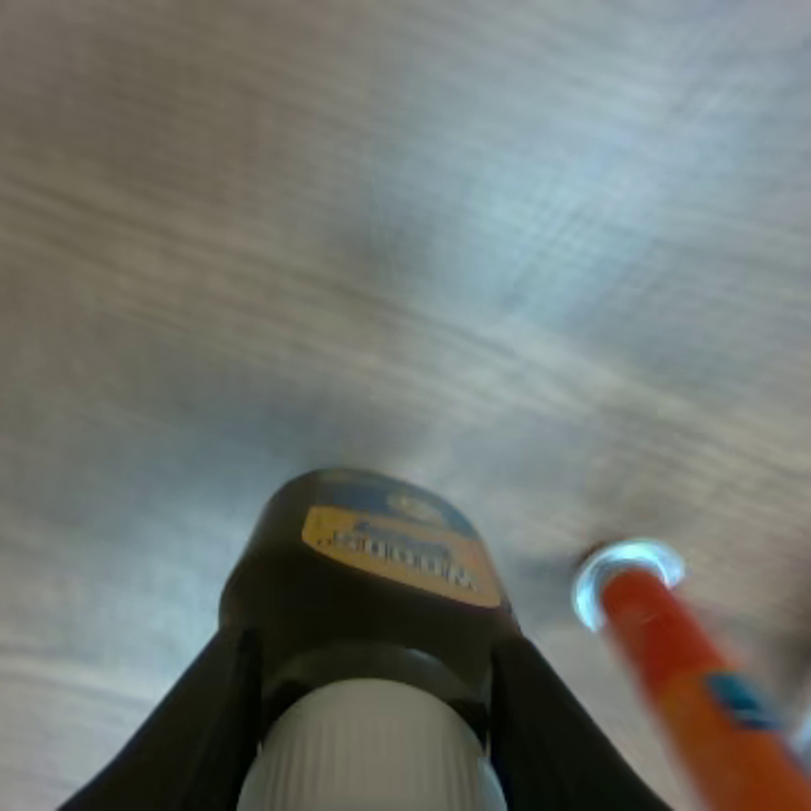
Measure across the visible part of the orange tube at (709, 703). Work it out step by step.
Actual size ~ 2.4 cm
Edges: (669, 735), (742, 678)
Size in pixels = sqrt((742 - 669)**2 + (735 - 678)**2) = 93 px
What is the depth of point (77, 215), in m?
0.218
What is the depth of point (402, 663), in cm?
8.5
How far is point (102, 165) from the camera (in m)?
0.214
